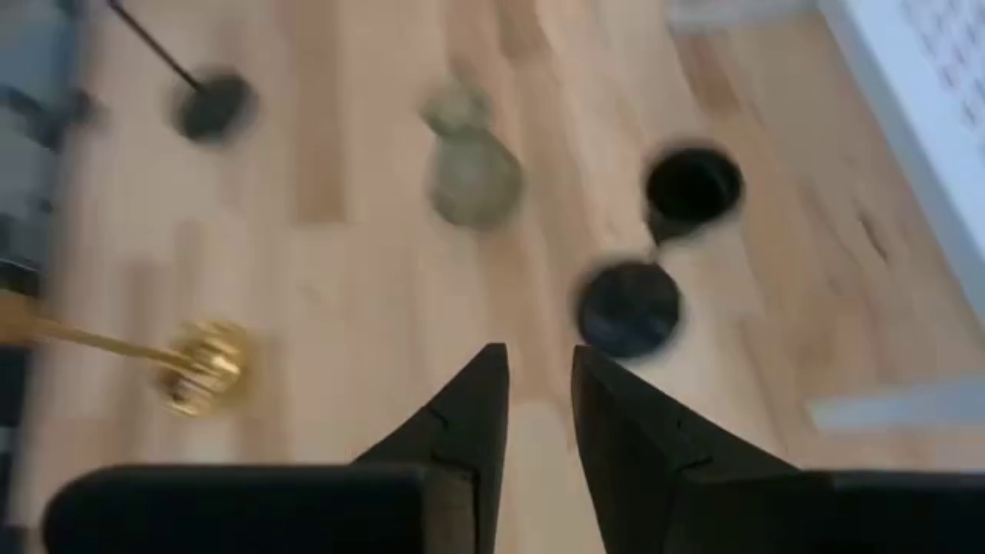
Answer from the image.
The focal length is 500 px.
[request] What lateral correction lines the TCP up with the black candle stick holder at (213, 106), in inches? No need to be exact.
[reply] Left: 9 inches
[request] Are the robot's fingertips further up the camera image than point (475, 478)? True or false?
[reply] True
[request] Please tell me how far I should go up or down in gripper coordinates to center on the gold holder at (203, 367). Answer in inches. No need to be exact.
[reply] Down: 4 inches
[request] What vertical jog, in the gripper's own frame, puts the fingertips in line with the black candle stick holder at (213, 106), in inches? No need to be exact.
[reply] Up: 2 inches
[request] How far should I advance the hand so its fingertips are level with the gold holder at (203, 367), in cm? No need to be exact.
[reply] 19 centimetres
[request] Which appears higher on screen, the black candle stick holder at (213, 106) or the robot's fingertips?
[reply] The black candle stick holder at (213, 106)
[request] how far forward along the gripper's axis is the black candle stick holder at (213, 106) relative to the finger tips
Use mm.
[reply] 328 millimetres
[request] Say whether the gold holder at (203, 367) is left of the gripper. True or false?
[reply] True
